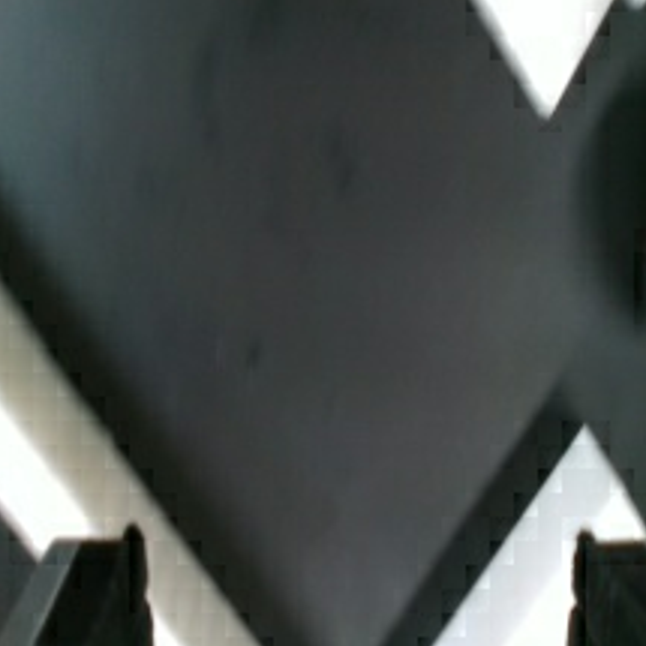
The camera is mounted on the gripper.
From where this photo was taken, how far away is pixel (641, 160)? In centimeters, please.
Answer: Approximately 19.2 cm.
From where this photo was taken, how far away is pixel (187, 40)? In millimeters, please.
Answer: Its depth is about 186 mm.
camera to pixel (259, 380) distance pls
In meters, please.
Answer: 0.212 m, roughly.
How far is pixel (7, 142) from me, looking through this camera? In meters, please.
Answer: Around 0.194 m.
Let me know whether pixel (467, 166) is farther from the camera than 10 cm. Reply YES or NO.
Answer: YES
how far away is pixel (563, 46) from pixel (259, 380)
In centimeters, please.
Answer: Estimated: 14.3 cm.
